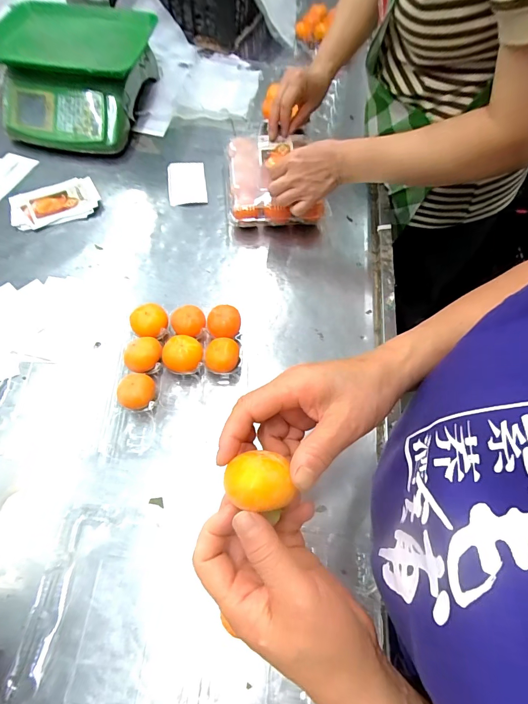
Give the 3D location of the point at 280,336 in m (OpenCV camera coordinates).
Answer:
(0.024, -0.020, 0.512)

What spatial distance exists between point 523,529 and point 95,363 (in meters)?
0.488

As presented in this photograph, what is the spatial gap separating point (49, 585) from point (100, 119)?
2.496 ft

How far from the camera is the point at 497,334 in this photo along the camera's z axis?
21.4 centimetres

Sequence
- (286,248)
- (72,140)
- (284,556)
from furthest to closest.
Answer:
(72,140), (286,248), (284,556)

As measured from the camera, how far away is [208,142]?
0.753 metres

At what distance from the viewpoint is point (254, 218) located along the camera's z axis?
59.7cm

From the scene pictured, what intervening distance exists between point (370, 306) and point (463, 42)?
0.312 meters

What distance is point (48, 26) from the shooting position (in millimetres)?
752

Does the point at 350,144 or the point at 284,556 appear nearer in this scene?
the point at 284,556

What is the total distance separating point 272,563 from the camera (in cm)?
19.7

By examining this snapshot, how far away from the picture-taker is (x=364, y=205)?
66.0cm

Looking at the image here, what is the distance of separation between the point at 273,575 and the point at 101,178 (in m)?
0.766

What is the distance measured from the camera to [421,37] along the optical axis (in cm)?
44.9

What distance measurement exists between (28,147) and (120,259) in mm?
371

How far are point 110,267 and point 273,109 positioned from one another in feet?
1.234

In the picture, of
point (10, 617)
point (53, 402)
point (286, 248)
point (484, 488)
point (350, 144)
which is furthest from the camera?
point (286, 248)

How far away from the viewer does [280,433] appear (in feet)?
0.912

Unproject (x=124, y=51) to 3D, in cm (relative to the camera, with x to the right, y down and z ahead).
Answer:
(-28.6, -61.1, 75.4)

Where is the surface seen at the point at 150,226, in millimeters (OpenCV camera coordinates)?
(-200, -215, 620)

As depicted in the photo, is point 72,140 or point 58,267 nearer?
point 58,267

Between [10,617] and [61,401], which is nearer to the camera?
[10,617]

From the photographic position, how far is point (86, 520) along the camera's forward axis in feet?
1.232
